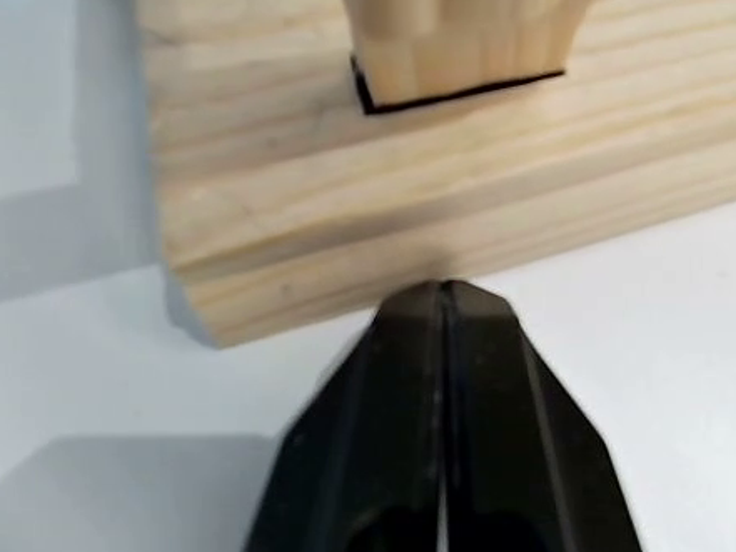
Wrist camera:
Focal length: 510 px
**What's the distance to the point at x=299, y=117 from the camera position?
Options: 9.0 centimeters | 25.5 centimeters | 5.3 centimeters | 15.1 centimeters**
9.0 centimeters

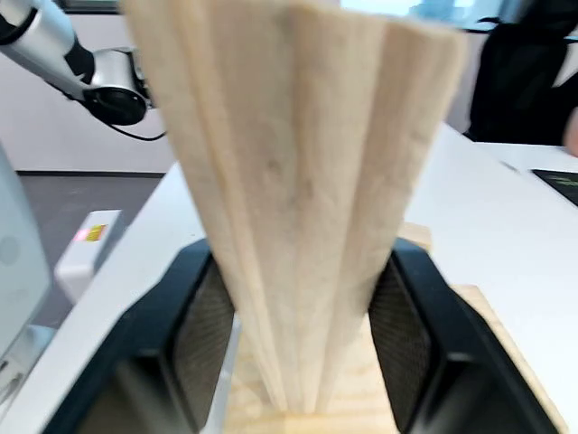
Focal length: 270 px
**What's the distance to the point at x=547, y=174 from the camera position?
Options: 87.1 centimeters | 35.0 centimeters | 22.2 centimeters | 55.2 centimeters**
55.2 centimeters

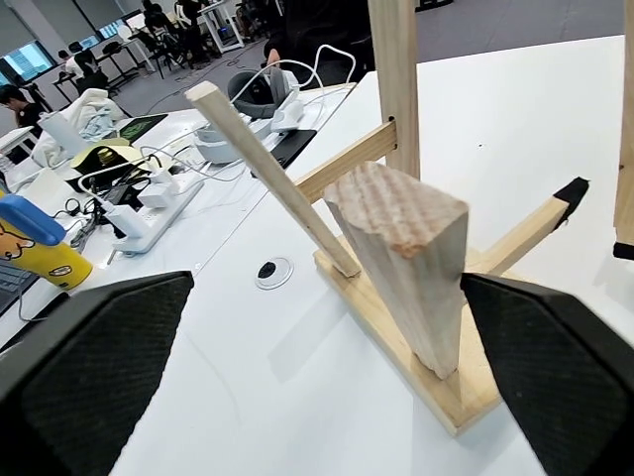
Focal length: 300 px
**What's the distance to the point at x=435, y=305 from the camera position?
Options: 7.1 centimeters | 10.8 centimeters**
10.8 centimeters

